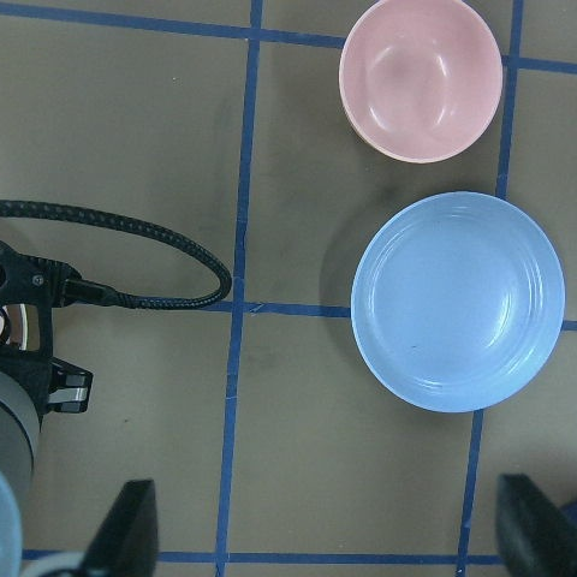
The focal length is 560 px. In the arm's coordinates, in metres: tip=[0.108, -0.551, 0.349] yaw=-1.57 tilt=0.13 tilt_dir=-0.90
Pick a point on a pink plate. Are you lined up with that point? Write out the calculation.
Pink plate: at (421, 71)
Spot straight below the gripper: (257, 339)
Error right in the image ≈ 0.149 m
Error up in the image ≈ 0.238 m
Image right, in the arm's axes = (cos(yaw), sin(yaw)) = (cos(-1.57), sin(-1.57)) = (0.001, -1.000)
Image up, in the arm's axes = (-sin(yaw), cos(yaw)) = (1.000, 0.001)
Move = error right × image right + error up × image up = 0.149 × (0.001, -1.000) + 0.238 × (1.000, 0.001) = (0.238, -0.149) m
New position = tip + move = (0.108, -0.551) + (0.238, -0.149) = (0.346, -0.700) m
Distance to move = √(0.238² + (-0.149)²) = 0.281 m
Lined up (within 0.02 m)? 0.281 ≥ 0.02, so no
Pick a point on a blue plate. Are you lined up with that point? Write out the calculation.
Blue plate: at (459, 291)
Spot straight below the gripper: (257, 339)
Error right in the image ≈ 0.190 m
Error up in the image ≈ 0.041 m
Image right, in the arm's axes = (cos(yaw), sin(yaw)) = (cos(-1.57), sin(-1.57)) = (0.001, -1.000)
Image up, in the arm's axes = (-sin(yaw), cos(yaw)) = (1.000, 0.001)
Move = error right × image right + error up × image up = 0.190 × (0.001, -1.000) + 0.041 × (1.000, 0.001) = (0.041, -0.190) m
New position = tip + move = (0.108, -0.551) + (0.041, -0.190) = (0.149, -0.741) m
Distance to move = √(0.041² + (-0.190)²) = 0.194 m
Lined up (within 0.02 m)? 0.194 ≥ 0.02, so no
